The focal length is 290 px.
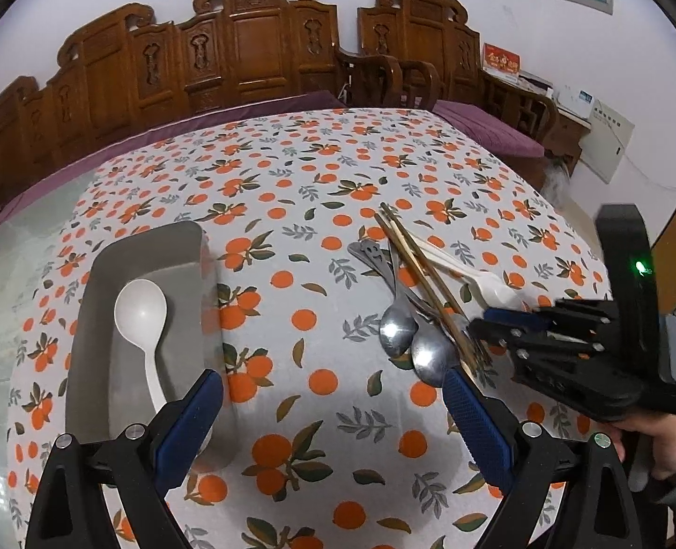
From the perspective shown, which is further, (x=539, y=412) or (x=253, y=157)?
(x=253, y=157)

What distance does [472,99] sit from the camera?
1.249 meters

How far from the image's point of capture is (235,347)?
21.7 centimetres

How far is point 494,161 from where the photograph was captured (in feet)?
1.605

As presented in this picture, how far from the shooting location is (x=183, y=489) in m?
0.137

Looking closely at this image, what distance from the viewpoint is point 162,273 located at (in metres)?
0.260

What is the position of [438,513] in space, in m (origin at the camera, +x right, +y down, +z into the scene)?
(0.070, 0.161, 0.136)

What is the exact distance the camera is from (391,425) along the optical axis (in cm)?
18.1

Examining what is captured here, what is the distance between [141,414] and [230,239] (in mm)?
201

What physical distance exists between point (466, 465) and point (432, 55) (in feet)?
5.265

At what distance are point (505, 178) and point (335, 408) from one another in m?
0.486

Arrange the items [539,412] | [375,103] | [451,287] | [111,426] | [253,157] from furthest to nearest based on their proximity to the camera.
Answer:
[375,103] > [253,157] > [451,287] > [539,412] > [111,426]

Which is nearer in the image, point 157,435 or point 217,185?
point 157,435

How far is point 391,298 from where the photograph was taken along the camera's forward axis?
0.256m

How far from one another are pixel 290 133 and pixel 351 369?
46.3 centimetres

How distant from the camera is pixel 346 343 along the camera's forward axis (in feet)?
0.736

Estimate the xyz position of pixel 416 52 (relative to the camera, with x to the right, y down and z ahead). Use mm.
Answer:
(389, -1104, 1069)

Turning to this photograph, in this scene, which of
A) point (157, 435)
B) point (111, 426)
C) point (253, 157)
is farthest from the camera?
point (253, 157)

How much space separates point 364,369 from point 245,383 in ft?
0.299

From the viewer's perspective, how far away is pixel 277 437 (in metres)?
0.172

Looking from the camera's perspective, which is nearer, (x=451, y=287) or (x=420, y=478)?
(x=420, y=478)

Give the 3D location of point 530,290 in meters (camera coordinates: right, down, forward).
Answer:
(0.216, 0.015, 0.271)
